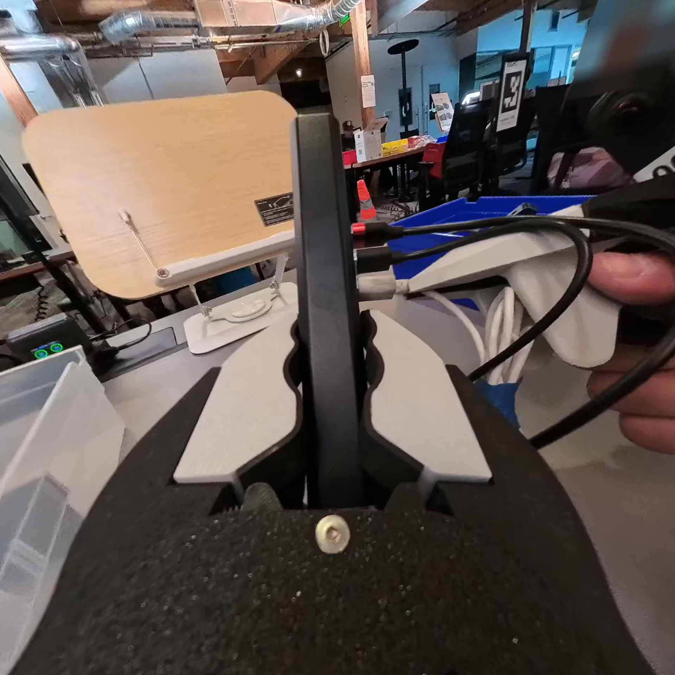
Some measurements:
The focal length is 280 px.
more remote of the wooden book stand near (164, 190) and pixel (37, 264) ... pixel (37, 264)
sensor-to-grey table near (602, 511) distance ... 17.5 cm
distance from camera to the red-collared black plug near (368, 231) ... 12.7 cm
